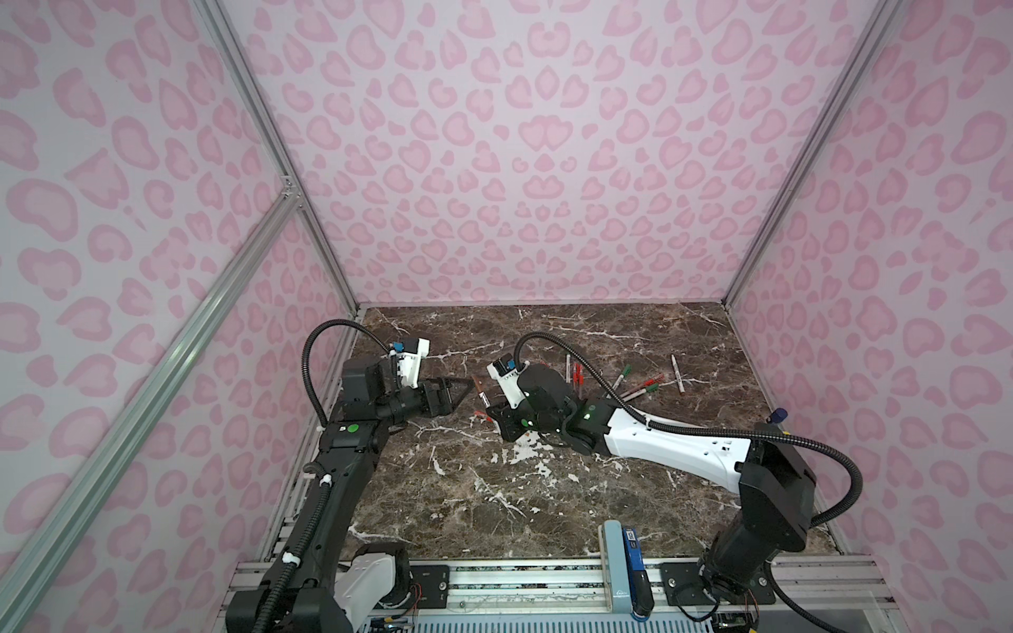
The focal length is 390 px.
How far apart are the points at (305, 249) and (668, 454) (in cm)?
98.6
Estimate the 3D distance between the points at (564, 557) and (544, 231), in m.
0.79
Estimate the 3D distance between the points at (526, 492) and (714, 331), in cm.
72.4
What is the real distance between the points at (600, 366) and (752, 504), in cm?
64.6
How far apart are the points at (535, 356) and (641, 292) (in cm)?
41.8
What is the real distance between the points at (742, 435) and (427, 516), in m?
0.64
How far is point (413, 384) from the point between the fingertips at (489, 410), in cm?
17.6
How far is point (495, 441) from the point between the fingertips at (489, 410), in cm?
18.0
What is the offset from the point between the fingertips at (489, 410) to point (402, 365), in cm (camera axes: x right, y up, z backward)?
-14.6, 9.7, 9.6
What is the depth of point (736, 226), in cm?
107.0
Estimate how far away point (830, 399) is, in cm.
89.3
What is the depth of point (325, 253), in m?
1.08
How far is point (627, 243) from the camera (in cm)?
110.8
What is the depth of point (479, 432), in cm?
95.6
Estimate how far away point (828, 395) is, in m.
0.90
